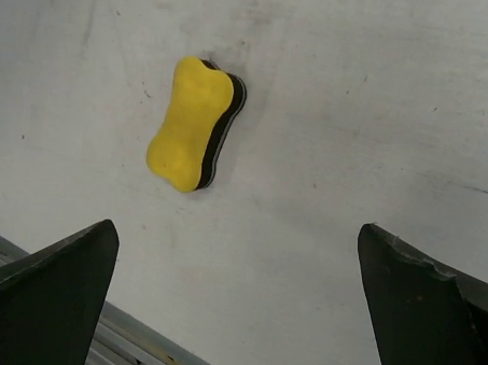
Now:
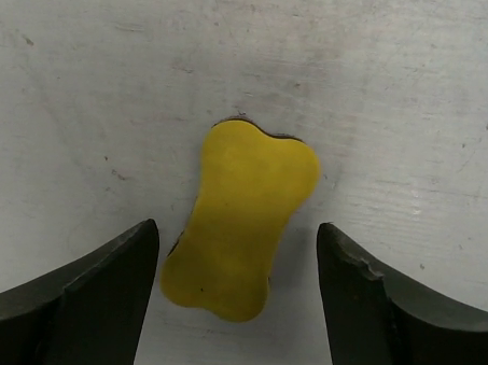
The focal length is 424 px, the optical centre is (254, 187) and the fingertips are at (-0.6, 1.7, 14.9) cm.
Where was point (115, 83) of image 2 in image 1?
[152, 38]
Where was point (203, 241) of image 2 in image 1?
[169, 133]
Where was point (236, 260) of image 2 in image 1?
[185, 147]
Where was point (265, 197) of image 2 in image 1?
[203, 107]
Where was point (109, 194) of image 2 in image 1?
[141, 105]
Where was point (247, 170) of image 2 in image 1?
[194, 87]
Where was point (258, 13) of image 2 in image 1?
out of view
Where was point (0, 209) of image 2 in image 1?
[93, 109]
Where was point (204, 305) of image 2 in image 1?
[166, 176]
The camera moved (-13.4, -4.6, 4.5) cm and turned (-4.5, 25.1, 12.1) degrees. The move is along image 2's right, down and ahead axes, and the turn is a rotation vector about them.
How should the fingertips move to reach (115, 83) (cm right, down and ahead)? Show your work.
Same point in image 1: (152, 38)
Lens distortion: small
Corrected for the turn = (152, 38) rotated by (4.5, -25.1, -12.1) degrees = (-140, 9)
Parallax in x = -140 - 115 = -255 px
Pixels from centre = -140 - 254 = -394 px
Depth = (focal length * move right - pixels from centre * move ahead) / parallax = (424 * (-13.4) - (-394) * 4.5) / (-255) = (-5681.6 - (-1773)) / (-255) = -3908.6 / (-255) = 15.3 cm
Right of the camera = (x - centre x) * depth / focal length = (115 - 254) * 15.3 / 424 = -5.0 cm
Down from the camera = (y - centre y) * depth / focal length = (83 - 187) * 15.3 / 424 = -3.8 cm
Offset = (right, down, depth) - fingertips = (-5.0, -3.8, 15.3) - (-0.6, 1.7, 14.9) = (-4.4, -5.5, 0.4) cm
Would the fingertips close on that exact spot? no
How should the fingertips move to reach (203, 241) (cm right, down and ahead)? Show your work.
Same point in image 1: (169, 133)
Lens distortion: small
Corrected for the turn = (169, 133) rotated by (4.5, -25.1, -12.1) degrees = (-78, 129)
Parallax in x = -78 - 203 = -281 px
Pixels from centre = -78 - 254 = -332 px
Depth = (focal length * move right - pixels from centre * move ahead) / parallax = (424 * (-13.4) - (-332) * 4.5) / (-281) = (-5681.6 - (-1494)) / (-281) = -4187.6 / (-281) = 14.9 cm
Right of the camera = (x - centre x) * depth / focal length = (203 - 254) * 14.9 / 424 = -1.8 cm
Down from the camera = (y - centre y) * depth / focal length = (241 - 187) * 14.9 / 424 = 1.9 cm
Offset = (right, down, depth) - fingertips = (-1.8, 1.9, 14.9) - (-0.6, 1.7, 14.9) = (-1.2, 0.2, 0.0) cm
Would the fingertips close on that exact spot? yes
